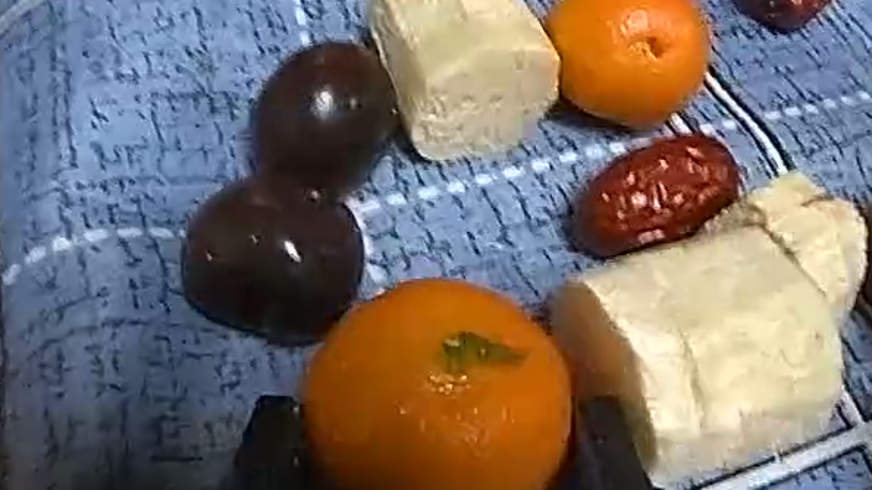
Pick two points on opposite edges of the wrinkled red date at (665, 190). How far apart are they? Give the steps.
Real size ≈ 3.2 cm
Opposite edges: (569, 230), (735, 161)
Size in the image = √((735 − 569)² + (230 − 161)²) = 180 px
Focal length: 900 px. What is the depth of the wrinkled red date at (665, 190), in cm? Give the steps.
Distance = focal length × real size ÷ size in the image = 900 × 3.2 ÷ 180 = 16.0 cm
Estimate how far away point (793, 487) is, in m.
0.132
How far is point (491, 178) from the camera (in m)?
0.167
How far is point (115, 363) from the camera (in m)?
0.131
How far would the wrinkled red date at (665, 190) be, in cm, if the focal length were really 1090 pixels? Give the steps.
Distance = focal length × real size ÷ size in the image = 1090 × 3.2 ÷ 180 = 19.4 cm
